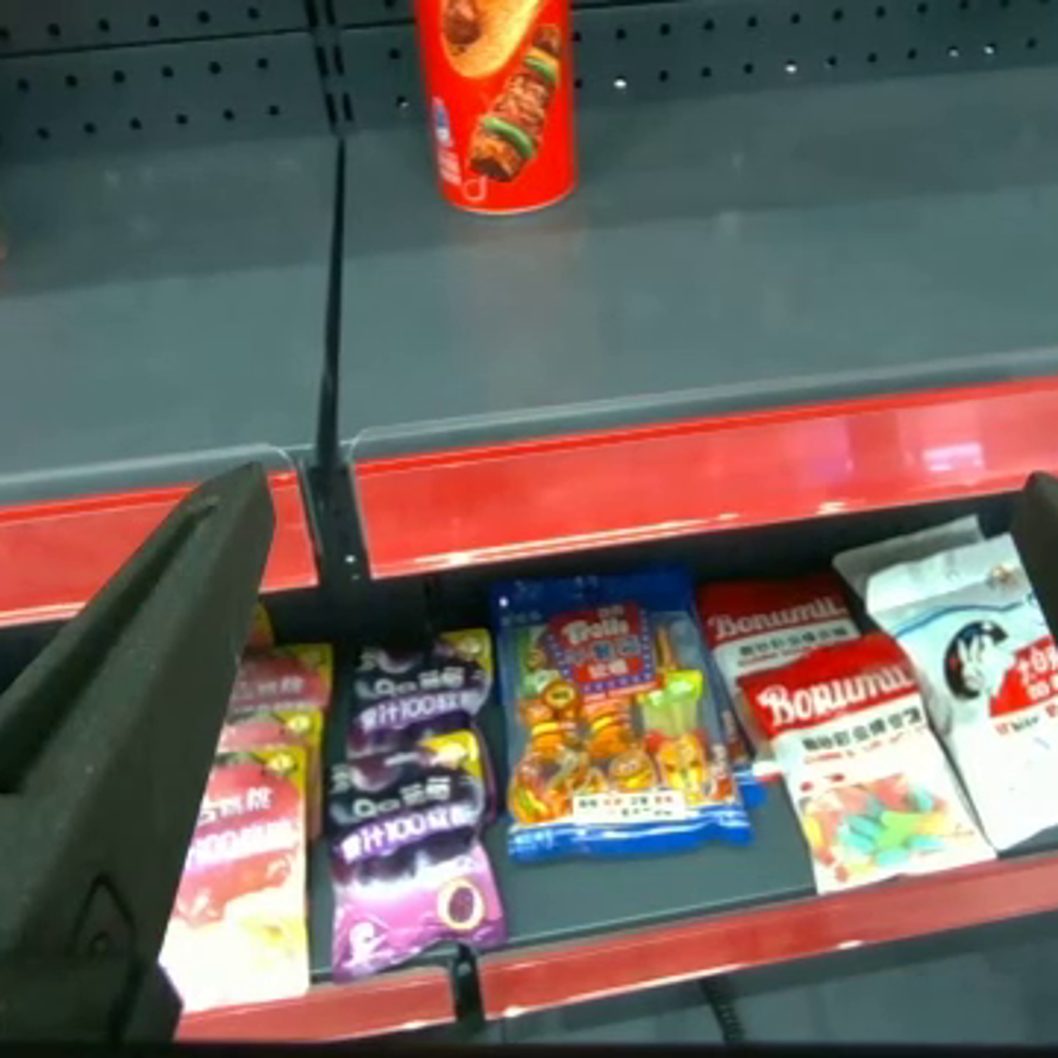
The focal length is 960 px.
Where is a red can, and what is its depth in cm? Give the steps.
Pixel: (504, 86)
Opposite edges: (431, 108), (572, 102)
Apparent size = √((572 - 431)² + (108 - 102)²) = 141 px
Real size ≈ 6.2 cm
Distance = focal length · real size / apparent size = 960 · 6.2 / 141 = 42.2 cm
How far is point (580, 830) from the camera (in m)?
0.630
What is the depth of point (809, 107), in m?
0.529
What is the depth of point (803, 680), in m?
0.695
